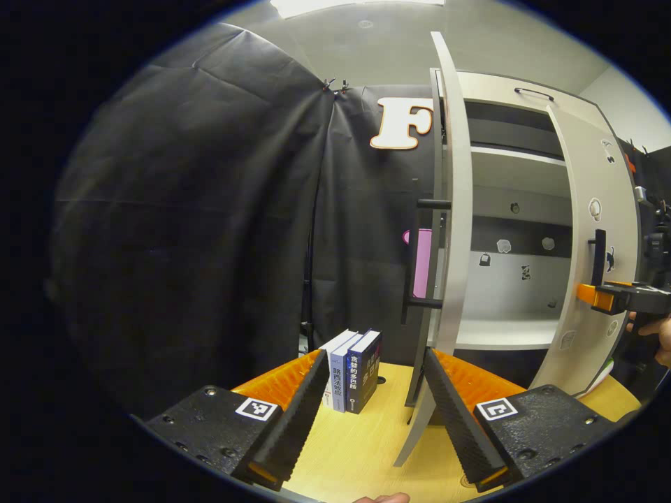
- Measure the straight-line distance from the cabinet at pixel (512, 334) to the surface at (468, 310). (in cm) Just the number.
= 21.7
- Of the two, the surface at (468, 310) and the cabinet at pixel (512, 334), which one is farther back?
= surface at (468, 310)
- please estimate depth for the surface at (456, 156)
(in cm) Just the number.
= 13.3
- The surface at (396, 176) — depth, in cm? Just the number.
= 72.0
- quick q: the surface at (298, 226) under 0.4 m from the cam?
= no
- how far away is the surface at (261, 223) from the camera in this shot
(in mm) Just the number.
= 626
